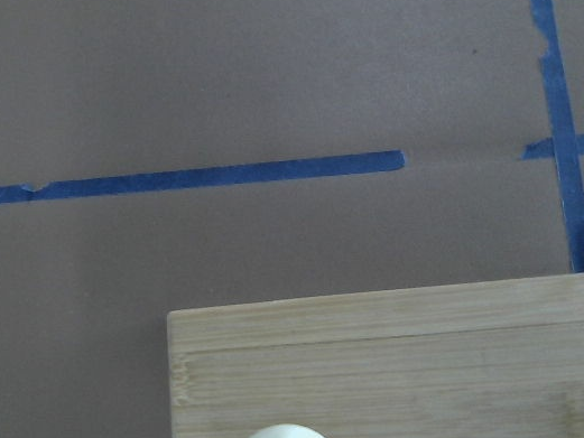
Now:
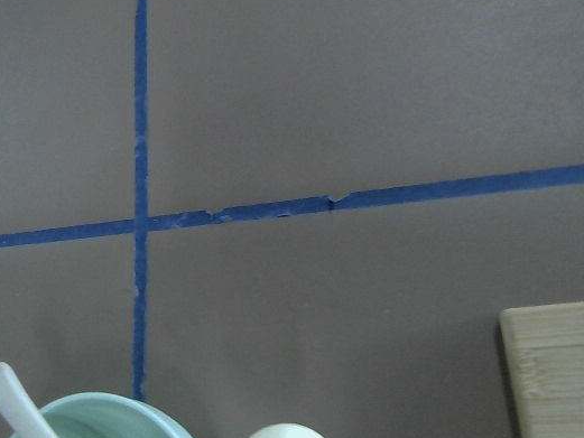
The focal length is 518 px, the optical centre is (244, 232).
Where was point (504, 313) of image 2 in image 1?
[169, 315]
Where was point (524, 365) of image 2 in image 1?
[176, 371]
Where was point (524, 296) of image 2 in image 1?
[200, 297]
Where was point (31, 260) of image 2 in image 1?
out of view
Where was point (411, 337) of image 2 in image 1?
[92, 340]
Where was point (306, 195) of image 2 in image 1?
[6, 183]
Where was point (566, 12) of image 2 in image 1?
[272, 6]
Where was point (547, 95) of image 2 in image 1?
[245, 90]
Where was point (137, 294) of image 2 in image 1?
out of view
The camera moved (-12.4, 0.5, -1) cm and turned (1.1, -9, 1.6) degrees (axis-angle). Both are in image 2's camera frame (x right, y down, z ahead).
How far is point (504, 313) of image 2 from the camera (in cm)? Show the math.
In image 1: (169, 315)
Lens distortion: small
With the camera's turn undone = (169, 315) rotated by (-1.1, 9, -1.6) degrees = (253, 325)
Disparity in x = 253 - 504 = -251 px
Pixels from centre = 253 - 244 = 9 px
Depth = (focal length * move right - pixels from centre * move ahead) / disparity = (518 * (-12.4) - 9 * (-1)) / (-251) = (-6423.2 - (-9)) / (-251) = -6414.2 / (-251) = 25.6 cm
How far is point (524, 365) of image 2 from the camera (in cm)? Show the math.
In image 1: (176, 371)
Lens distortion: small
With the camera's turn undone = (176, 371) rotated by (-1.1, 9, -1.6) degrees = (262, 381)
Disparity in x = 262 - 524 = -262 px
Pixels from centre = 262 - 244 = 18 px
Depth = (focal length * move right - pixels from centre * move ahead) / disparity = (518 * (-12.4) - 18 * (-1)) / (-262) = (-6423.2 - (-18)) / (-262) = -6405.2 / (-262) = 24.4 cm
